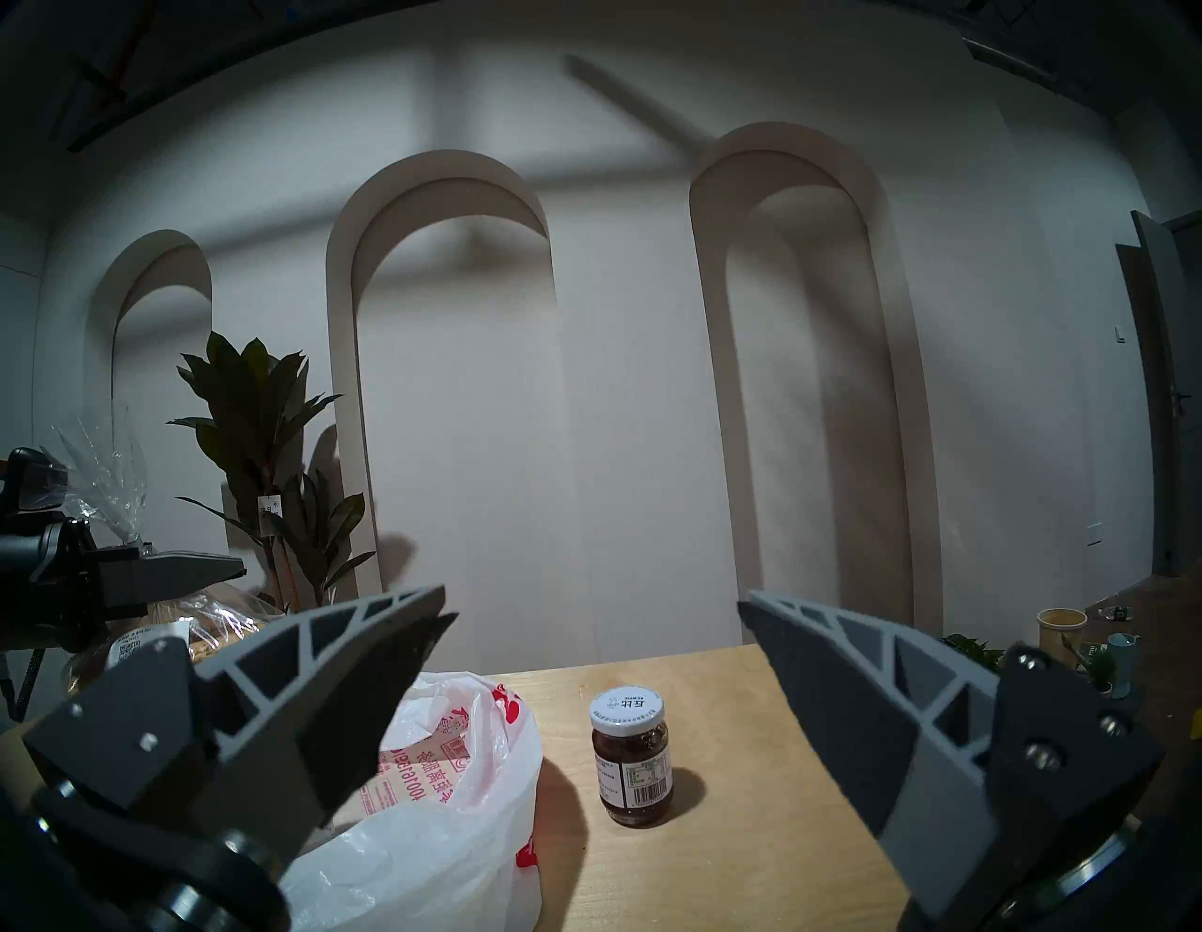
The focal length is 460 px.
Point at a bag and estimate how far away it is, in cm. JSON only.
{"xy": [427, 865], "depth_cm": 20.6}
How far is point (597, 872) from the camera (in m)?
0.272
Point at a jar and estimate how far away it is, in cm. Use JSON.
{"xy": [627, 713], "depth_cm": 31.9}
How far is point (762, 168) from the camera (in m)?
1.732
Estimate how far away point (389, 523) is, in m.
1.700
